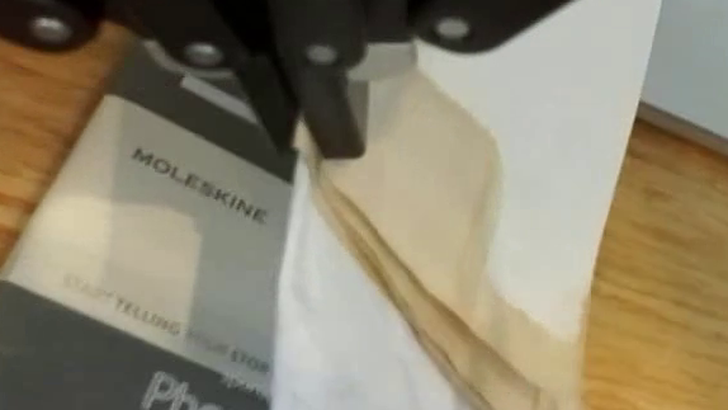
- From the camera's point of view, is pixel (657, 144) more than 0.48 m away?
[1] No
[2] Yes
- [1] No
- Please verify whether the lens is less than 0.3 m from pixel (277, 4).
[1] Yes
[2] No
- [1] Yes
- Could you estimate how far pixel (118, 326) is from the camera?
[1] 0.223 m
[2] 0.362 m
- [1] 0.223 m
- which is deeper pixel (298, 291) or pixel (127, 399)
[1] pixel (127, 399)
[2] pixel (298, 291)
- [1] pixel (127, 399)
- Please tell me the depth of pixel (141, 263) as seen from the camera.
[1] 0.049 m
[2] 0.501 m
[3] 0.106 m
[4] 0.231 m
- [4] 0.231 m
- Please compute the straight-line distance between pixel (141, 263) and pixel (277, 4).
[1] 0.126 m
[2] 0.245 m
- [1] 0.126 m
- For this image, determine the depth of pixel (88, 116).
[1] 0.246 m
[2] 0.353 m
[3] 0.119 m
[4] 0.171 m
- [1] 0.246 m
